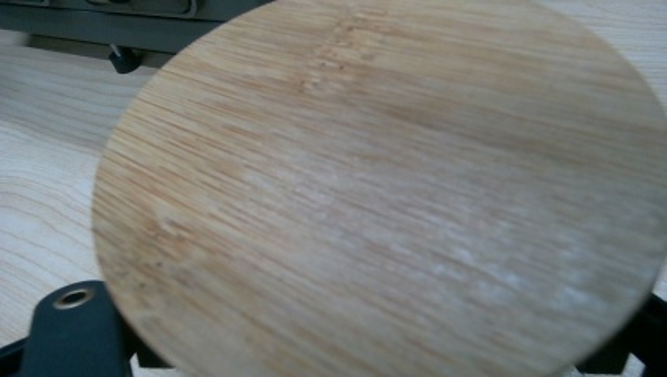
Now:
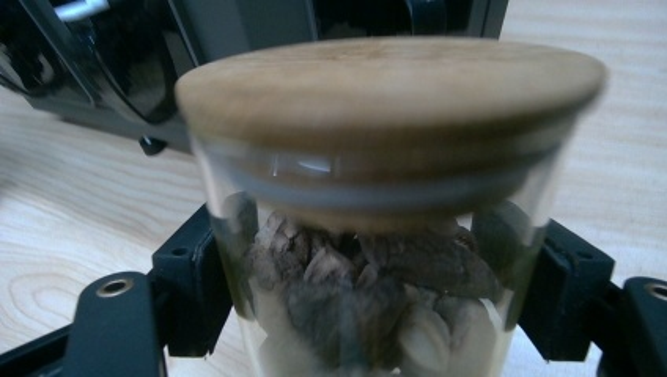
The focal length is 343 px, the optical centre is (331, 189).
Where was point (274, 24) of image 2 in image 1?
out of view
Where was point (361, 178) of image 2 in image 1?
out of view
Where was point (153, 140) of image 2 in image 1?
[125, 52]
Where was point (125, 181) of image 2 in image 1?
[92, 98]
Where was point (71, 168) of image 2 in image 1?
[34, 90]
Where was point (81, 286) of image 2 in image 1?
[33, 203]
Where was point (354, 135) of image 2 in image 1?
out of view
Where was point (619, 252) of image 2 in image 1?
out of view
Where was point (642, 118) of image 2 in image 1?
out of view
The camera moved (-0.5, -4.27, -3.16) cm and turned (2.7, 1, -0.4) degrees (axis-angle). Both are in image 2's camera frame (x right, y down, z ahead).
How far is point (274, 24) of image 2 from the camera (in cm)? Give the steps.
In image 1: out of view, so can't triangulate
Estimated depth ≈ 14.3 cm
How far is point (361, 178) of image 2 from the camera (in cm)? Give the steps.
In image 1: out of view, so can't triangulate
Estimated depth ≈ 6.7 cm
